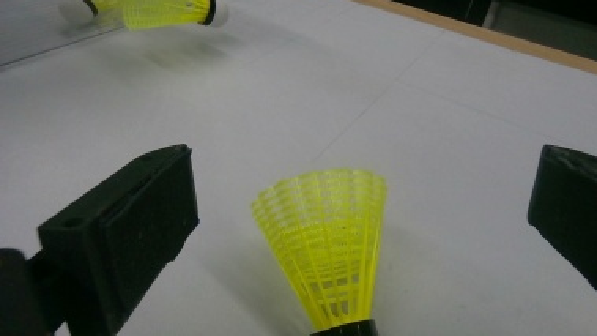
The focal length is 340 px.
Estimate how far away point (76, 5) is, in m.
0.311
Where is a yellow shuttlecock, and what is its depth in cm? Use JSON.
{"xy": [318, 210], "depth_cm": 13.6}
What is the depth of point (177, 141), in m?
0.229
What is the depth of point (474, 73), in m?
0.337
